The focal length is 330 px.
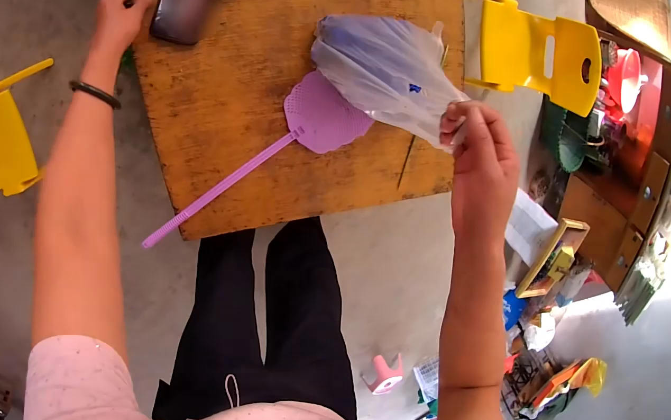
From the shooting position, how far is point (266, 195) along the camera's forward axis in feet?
1.961

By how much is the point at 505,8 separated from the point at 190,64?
3.171 feet

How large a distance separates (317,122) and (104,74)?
35.2 centimetres

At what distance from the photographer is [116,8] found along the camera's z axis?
276mm

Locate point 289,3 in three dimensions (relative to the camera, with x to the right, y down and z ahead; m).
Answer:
(-0.053, -0.324, 0.435)

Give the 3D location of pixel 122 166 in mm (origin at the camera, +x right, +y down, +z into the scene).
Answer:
(-724, -161, 944)

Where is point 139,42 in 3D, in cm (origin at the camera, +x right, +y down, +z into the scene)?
(-28.1, -26.5, 38.2)

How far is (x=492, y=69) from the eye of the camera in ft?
2.945

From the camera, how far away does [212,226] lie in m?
0.589

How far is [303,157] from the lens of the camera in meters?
0.581

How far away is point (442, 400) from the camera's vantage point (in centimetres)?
35.3

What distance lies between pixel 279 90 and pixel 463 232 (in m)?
0.366

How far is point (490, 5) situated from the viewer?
78.2 cm

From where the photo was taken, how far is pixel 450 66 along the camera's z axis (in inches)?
22.53

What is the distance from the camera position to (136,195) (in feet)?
3.302
